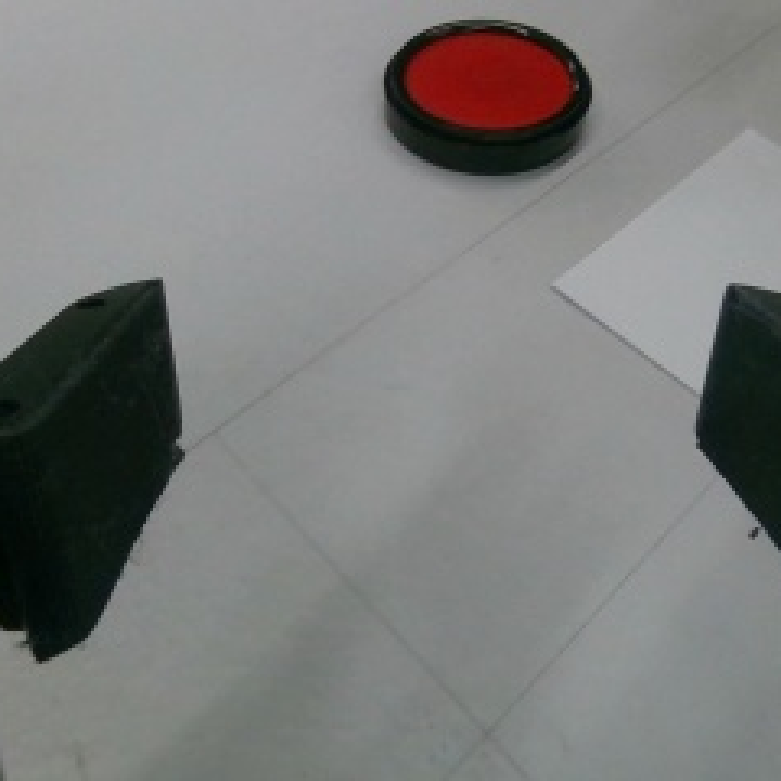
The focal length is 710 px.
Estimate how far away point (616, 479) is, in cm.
16.5
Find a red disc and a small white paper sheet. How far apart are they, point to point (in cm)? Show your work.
Red disc: pixel (486, 79), depth ≈ 23.2 cm
Small white paper sheet: pixel (766, 222), depth ≈ 21.2 cm
Offset across the image ≈ 9.7 cm
Depth offset = 23.2 - 21.2 = 2.0 cm
Total distance = √(offset across the image² + depth offset²) = √(9.7² + 2.0²) = 9.9 cm
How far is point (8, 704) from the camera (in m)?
0.136
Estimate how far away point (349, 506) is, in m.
0.161
